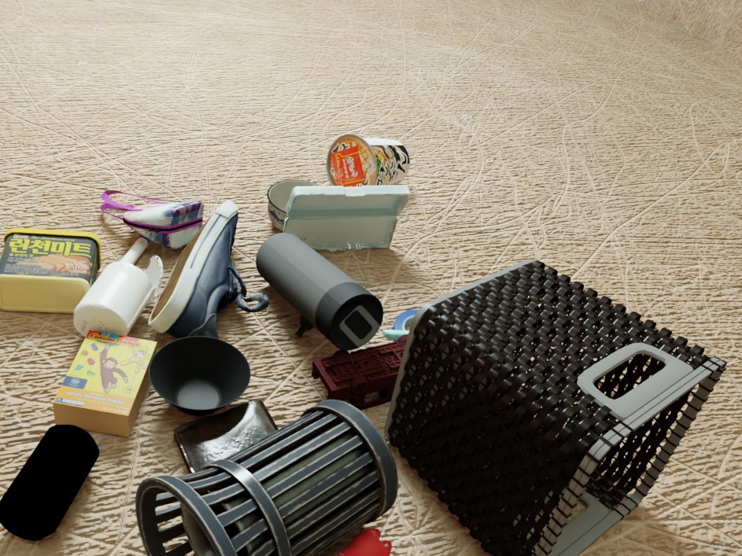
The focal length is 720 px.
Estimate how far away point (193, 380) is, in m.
0.878
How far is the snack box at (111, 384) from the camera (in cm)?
89.3
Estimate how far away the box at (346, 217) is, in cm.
117.4
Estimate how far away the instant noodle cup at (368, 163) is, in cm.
135.5
